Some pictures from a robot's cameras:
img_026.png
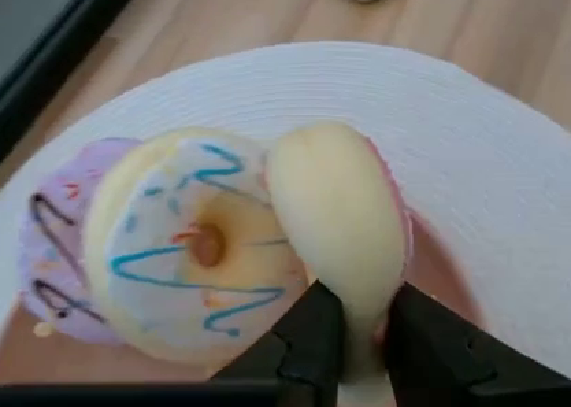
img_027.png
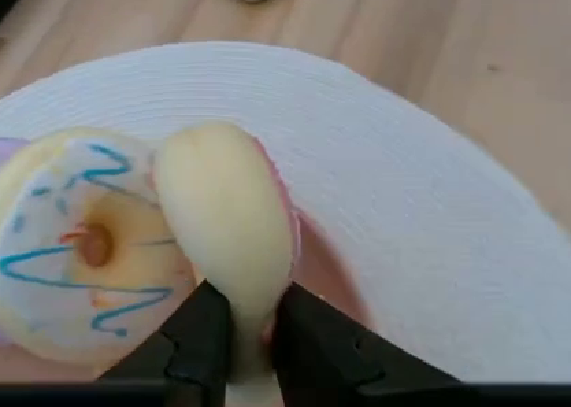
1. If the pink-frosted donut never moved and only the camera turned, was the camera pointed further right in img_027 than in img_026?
yes
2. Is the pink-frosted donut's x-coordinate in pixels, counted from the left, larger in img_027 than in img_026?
no
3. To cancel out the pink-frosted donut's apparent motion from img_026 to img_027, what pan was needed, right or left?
left
